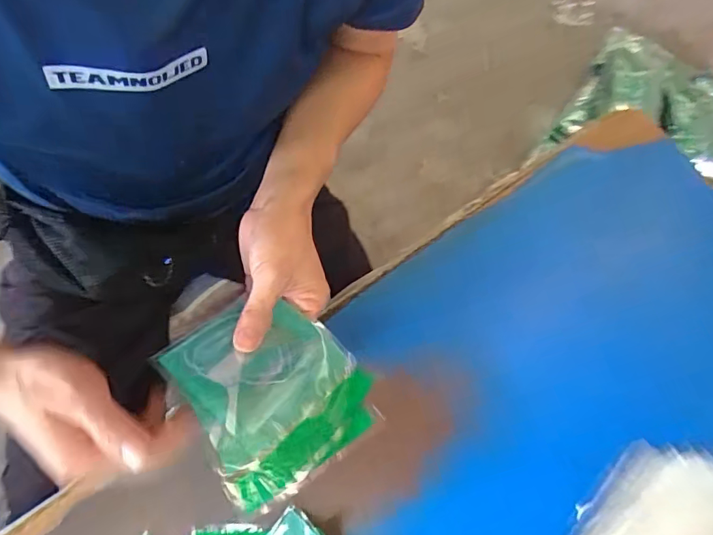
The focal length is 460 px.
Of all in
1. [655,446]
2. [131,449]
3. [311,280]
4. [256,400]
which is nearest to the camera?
[131,449]

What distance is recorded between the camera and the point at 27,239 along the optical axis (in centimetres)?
49.9

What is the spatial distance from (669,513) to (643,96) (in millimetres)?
1154

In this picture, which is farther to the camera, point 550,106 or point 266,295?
point 550,106

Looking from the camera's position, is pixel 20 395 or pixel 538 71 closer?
pixel 20 395

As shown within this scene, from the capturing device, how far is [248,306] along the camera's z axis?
346mm

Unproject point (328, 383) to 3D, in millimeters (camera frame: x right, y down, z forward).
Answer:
(-21, 85, 337)

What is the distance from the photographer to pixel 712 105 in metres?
1.284

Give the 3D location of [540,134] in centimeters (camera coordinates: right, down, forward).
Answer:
(53.1, -38.4, 132.1)

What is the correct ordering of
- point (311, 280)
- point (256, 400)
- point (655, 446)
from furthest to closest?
point (655, 446) → point (311, 280) → point (256, 400)

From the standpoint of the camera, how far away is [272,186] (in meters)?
0.382

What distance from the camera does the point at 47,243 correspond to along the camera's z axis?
19.23 inches

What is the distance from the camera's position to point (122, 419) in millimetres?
284

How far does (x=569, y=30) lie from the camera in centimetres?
143.5

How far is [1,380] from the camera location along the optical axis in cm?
29.1

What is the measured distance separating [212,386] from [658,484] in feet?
1.241

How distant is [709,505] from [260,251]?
1.375ft

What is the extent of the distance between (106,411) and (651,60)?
153.4 cm

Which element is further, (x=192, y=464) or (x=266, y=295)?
(x=192, y=464)

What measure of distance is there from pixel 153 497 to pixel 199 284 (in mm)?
395

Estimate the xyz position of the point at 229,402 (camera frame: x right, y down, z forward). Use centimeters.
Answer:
(-8.6, 9.1, 31.0)

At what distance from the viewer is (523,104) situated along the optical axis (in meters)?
1.386

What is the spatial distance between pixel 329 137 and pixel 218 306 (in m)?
0.426
